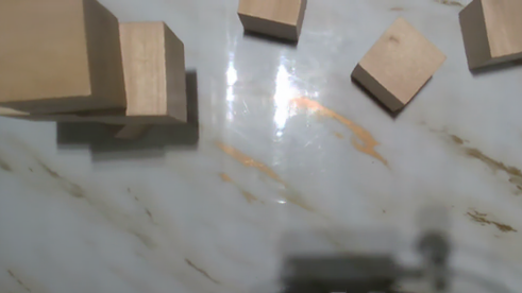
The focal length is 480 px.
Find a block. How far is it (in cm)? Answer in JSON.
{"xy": [400, 64], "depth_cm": 37.3}
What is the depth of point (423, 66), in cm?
37.3
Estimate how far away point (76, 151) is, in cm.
43.1
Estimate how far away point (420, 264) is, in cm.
43.1
